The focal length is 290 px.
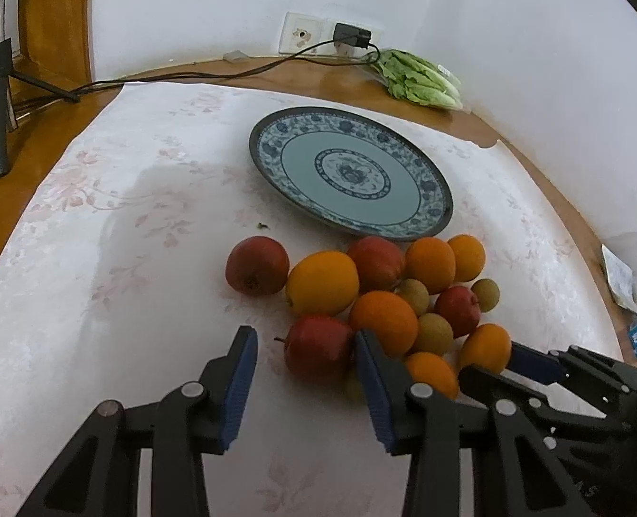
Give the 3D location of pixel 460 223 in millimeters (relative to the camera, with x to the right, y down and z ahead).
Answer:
(132, -33, 246)

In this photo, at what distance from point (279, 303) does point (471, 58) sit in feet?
2.45

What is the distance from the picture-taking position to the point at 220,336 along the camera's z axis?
0.429ft

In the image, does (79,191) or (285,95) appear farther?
(285,95)

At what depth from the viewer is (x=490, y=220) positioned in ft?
0.88

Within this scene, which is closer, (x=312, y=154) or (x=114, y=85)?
(x=312, y=154)

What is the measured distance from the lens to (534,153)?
51.2cm

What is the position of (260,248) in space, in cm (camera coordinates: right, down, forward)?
(-2.7, -0.5, 13.5)

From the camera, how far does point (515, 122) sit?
0.52m

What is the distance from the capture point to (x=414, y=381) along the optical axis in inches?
3.28

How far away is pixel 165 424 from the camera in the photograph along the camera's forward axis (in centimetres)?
5.7

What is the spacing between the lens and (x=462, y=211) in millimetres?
259

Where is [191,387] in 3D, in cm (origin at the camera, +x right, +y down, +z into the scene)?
(-3.7, 3.8, 7.3)

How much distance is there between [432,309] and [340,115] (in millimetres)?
212

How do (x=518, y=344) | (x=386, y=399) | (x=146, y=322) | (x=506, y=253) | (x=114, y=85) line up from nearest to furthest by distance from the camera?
(x=386, y=399), (x=146, y=322), (x=518, y=344), (x=506, y=253), (x=114, y=85)

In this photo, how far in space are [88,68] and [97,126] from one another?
16.2 centimetres

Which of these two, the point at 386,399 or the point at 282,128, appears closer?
the point at 386,399

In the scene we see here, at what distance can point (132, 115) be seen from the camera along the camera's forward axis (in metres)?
0.22

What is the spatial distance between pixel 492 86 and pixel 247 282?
2.392 feet

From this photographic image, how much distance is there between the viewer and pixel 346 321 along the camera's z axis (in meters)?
0.15

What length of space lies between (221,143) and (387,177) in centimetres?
14.6

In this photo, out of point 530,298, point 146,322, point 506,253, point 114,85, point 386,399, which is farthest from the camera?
point 114,85

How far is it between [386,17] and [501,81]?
1.014 ft
